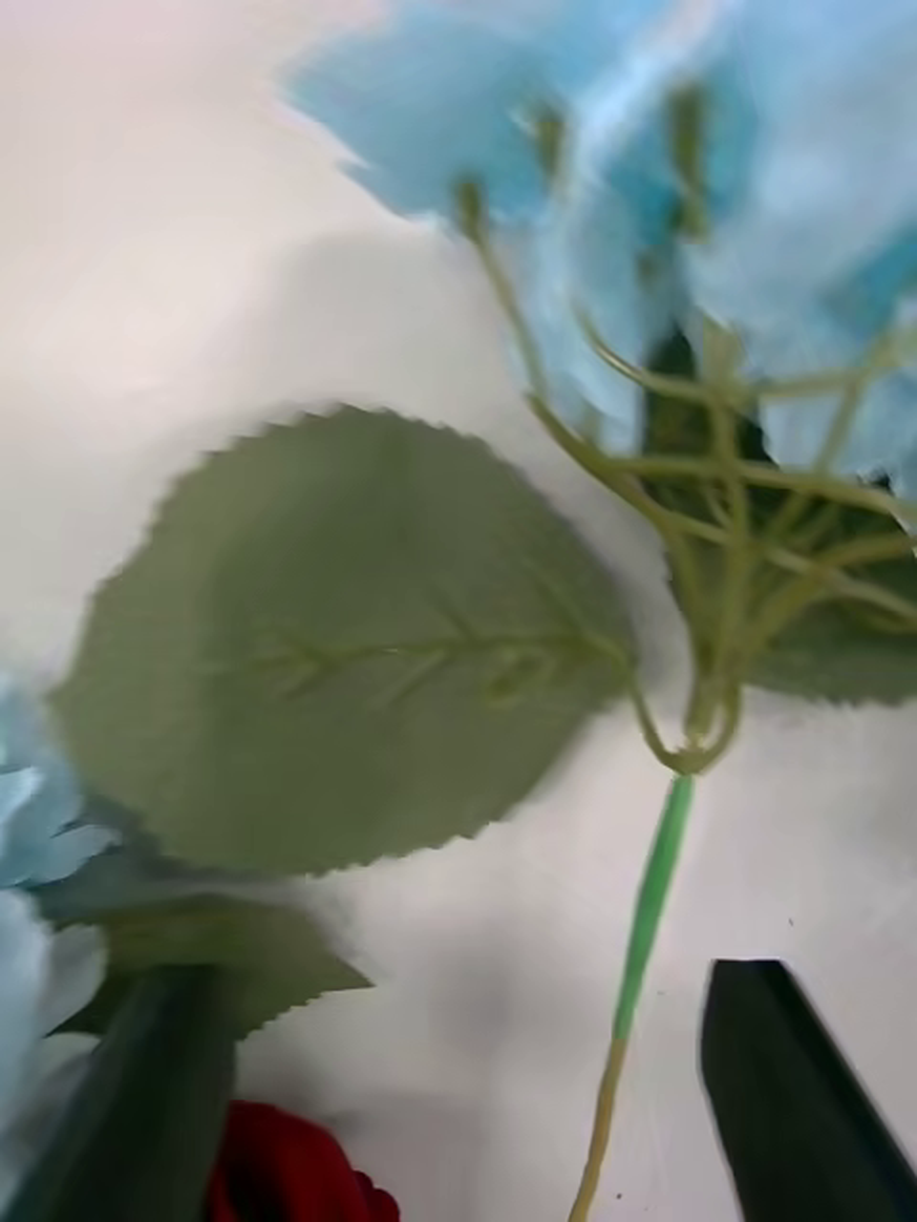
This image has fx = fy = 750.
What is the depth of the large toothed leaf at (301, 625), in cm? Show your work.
Physical size ≈ 8.8 cm
Opposite edges: (168, 502), (503, 812)
Apparent size = √((503 - 168)² + (812 - 502)²) = 456 px
Distance from the camera = focal length · physical size / apparent size = 750 · 8.8 / 456 = 14.5 cm
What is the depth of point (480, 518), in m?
0.146
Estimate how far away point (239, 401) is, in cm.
14.9
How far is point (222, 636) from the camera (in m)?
0.140
